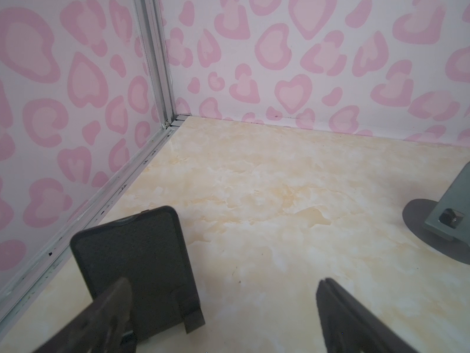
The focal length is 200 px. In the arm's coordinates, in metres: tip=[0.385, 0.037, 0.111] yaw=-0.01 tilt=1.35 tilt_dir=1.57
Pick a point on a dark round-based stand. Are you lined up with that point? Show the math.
Dark round-based stand: pixel (418, 209)
Spot straight below the gripper: (223, 350)
Gap right in the picture ≈ 0.257 m
Gap up in the picture ≈ 0.132 m
Picture right, in the arm's axes = (cos(yaw), sin(yaw)) = (cos(-0.01), sin(-0.01)) = (1.000, -0.010)
Picture up, in the arm's axes = (-sin(yaw), cos(yaw)) = (0.010, 1.000)
Move = gap right × picture right + gap up × picture up = 0.257 × (1.000, -0.010) + 0.132 × (0.010, 1.000) = (0.258, 0.129) m
New position = tip + move = (0.385, 0.037) + (0.258, 0.129) = (0.643, 0.166) m
Distance to move = √(0.258² + 0.129²) = 0.288 m
Lined up (within 0.02 m)? 0.288 ≥ 0.02, so no
